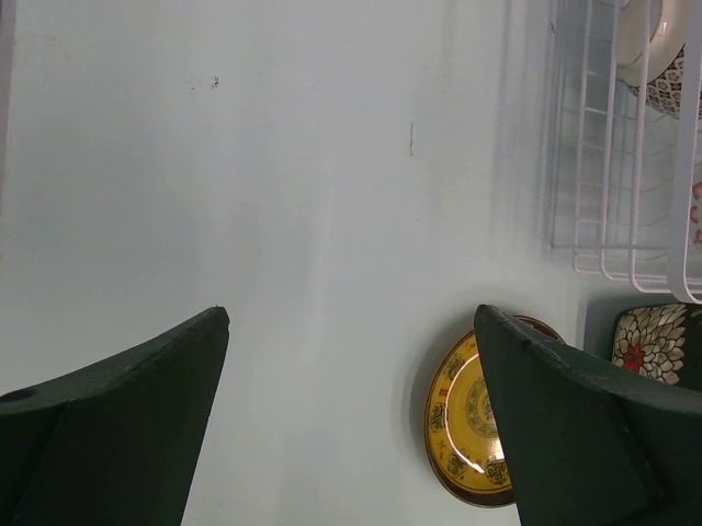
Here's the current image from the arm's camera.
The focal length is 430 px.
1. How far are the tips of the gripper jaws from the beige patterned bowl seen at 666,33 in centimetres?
28.7 cm
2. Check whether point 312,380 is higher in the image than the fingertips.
no
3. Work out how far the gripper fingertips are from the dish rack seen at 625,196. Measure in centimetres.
36.1 cm
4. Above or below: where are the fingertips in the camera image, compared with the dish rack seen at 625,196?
below
